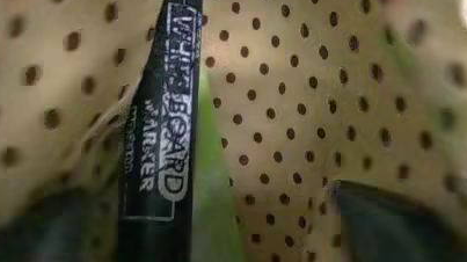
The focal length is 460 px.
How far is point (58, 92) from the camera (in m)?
0.08
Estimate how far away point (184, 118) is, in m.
0.12
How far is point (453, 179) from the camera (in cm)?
7.1
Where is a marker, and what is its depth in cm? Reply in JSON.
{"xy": [154, 217], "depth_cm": 11.2}
